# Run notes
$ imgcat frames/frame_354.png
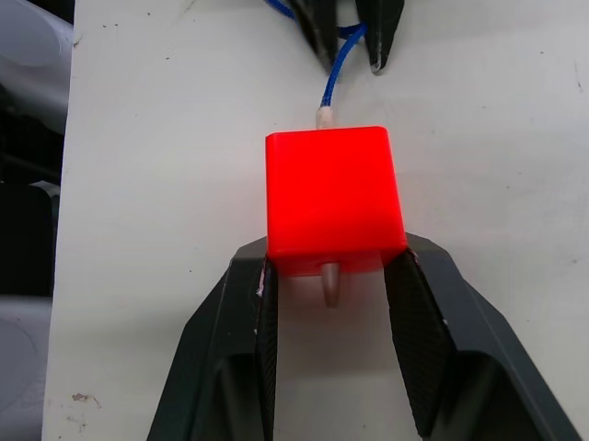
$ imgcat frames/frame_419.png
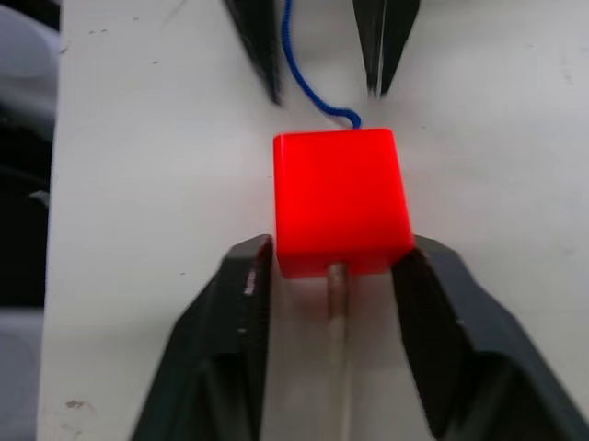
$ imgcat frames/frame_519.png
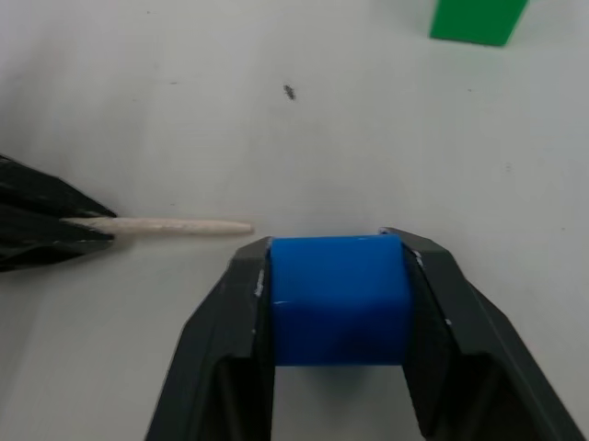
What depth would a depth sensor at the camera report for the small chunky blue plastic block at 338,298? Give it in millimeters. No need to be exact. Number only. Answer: 73
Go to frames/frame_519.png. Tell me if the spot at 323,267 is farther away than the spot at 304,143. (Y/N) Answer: N
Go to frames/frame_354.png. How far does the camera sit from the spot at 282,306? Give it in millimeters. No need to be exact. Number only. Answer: 93
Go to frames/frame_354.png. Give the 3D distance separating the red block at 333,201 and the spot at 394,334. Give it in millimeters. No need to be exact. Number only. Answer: 34
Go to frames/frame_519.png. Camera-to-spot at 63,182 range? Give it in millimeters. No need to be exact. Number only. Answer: 105
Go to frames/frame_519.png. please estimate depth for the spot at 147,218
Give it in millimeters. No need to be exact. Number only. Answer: 114
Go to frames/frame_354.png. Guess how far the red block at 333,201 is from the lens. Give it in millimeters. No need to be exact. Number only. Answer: 78
